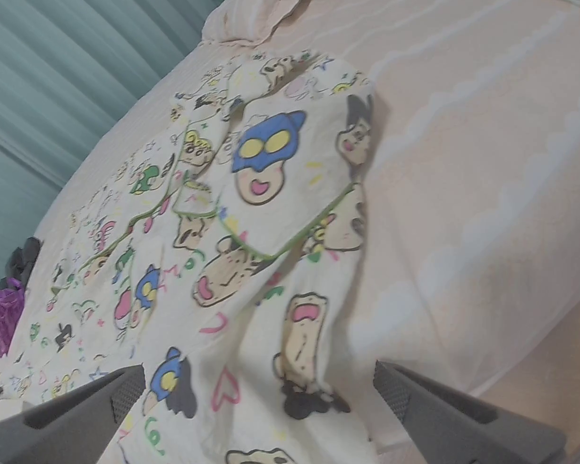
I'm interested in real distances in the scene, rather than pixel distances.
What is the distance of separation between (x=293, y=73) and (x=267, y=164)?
177 mm

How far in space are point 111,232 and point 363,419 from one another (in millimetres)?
332

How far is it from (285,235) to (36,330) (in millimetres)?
483

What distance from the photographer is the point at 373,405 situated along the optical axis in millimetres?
88

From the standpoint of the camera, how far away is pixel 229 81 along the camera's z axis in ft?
0.868

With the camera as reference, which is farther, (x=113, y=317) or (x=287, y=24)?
(x=287, y=24)

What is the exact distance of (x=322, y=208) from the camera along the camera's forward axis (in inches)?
4.71

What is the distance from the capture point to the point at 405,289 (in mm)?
103

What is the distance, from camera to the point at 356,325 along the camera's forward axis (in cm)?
10.2

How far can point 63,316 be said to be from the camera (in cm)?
21.8

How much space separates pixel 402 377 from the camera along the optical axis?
71 millimetres

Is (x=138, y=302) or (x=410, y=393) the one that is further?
(x=138, y=302)

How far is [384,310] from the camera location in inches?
3.99

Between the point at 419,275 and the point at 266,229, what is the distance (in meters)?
0.076

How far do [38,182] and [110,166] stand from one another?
1.463 m

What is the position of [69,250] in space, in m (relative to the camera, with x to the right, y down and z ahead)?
(-0.419, 0.029, 0.351)

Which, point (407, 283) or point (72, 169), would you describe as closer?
point (407, 283)

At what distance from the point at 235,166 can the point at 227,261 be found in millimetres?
57

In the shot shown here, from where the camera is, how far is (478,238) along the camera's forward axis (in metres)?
0.102

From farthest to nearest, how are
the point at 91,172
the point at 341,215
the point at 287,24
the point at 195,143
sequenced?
1. the point at 91,172
2. the point at 287,24
3. the point at 195,143
4. the point at 341,215

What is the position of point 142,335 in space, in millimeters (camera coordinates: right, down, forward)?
(-100, 71, 140)

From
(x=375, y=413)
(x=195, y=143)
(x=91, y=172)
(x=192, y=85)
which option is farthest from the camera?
(x=91, y=172)

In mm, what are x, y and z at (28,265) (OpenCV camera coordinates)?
(-846, 97, 514)
